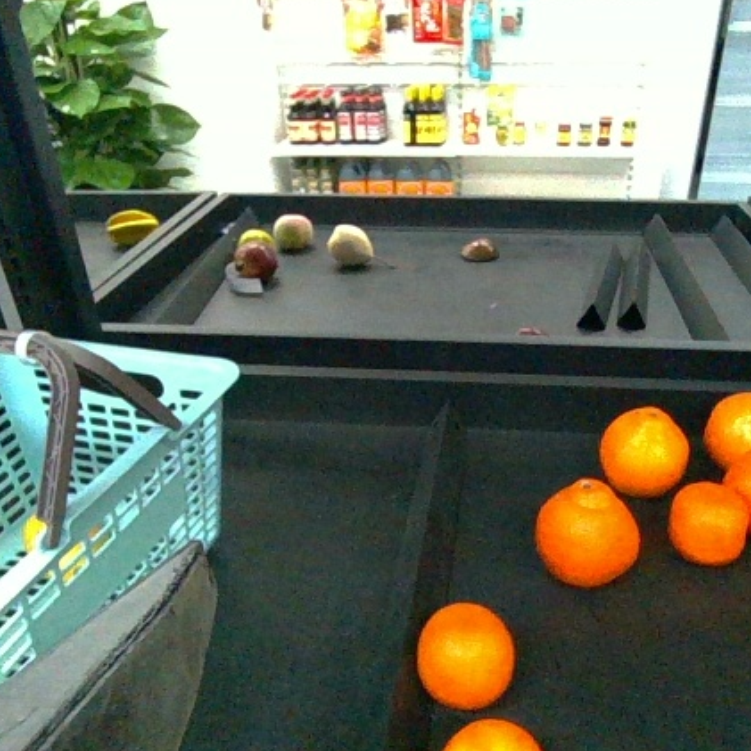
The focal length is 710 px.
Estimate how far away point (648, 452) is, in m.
0.75
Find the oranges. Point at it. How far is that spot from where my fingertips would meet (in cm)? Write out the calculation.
Where the fingertips would meet: at (487, 558), depth ≈ 10.0 cm
Oranges: at (717, 489), depth ≈ 69.0 cm
Forward = object depth - fingertip depth = 69.0 - 10.0 = 59.0 cm
Right of the fingertips ≈ 27.1 cm
Down from the fingertips ≈ 6.6 cm
Distance = √(forward² + right² + down²) = √(59.0² + 27.1² + 6.6²) = 65.3 cm
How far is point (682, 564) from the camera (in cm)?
69.3
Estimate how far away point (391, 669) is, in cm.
51.5
